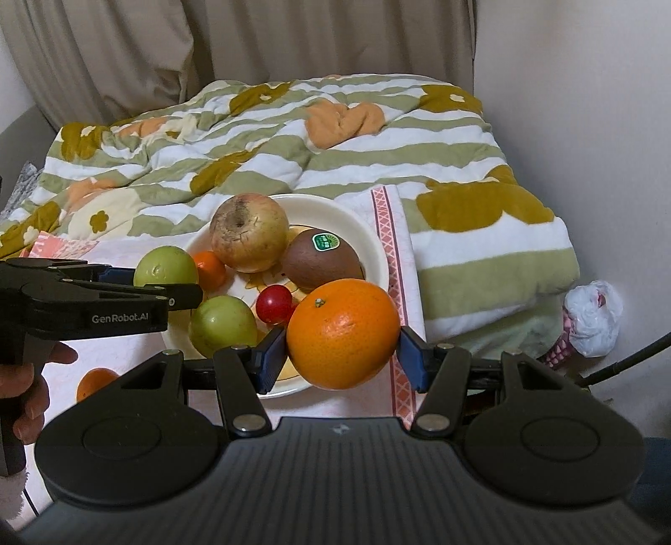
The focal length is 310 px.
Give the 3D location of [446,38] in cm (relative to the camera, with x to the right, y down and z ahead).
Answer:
(44.8, -91.7, 101.5)

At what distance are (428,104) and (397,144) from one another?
0.800 ft

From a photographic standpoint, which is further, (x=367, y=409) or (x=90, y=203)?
(x=90, y=203)

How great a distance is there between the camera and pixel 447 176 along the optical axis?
0.630m

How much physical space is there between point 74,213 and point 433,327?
1.008 meters

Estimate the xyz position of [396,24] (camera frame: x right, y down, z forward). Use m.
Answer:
(0.233, -0.962, 1.010)

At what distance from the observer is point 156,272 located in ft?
0.681

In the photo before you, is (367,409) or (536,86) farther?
(536,86)

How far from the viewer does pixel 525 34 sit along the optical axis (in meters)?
0.586

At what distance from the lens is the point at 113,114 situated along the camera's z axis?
1110 mm

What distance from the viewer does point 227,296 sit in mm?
229

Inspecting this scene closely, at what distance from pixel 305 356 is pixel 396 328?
0.040m

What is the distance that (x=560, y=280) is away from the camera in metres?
0.380

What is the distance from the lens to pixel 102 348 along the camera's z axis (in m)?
0.260

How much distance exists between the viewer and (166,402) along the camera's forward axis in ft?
0.189

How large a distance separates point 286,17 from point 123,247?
3.747 ft

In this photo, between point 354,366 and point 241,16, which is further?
point 241,16
